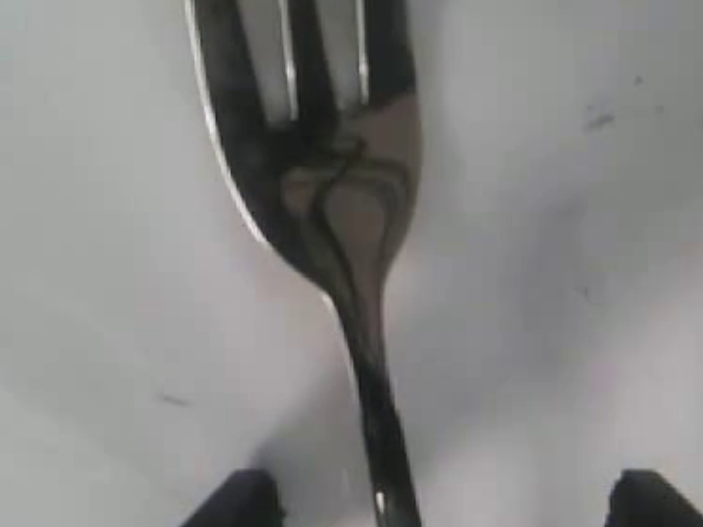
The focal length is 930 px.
The steel fork at (x=333, y=182) lies at roughly 10.6 centimeters from the camera.
The image puts pixel (x=246, y=167) at a depth of 10.4 centimeters.
The camera's distance to pixel (x=384, y=465) comes out to 12.0 centimeters.
The estimated distance from the steel fork at (x=333, y=182) to pixel (x=67, y=216) is 2.9 centimeters.
Pixel (x=445, y=282) sits 11.6 centimeters from the camera.
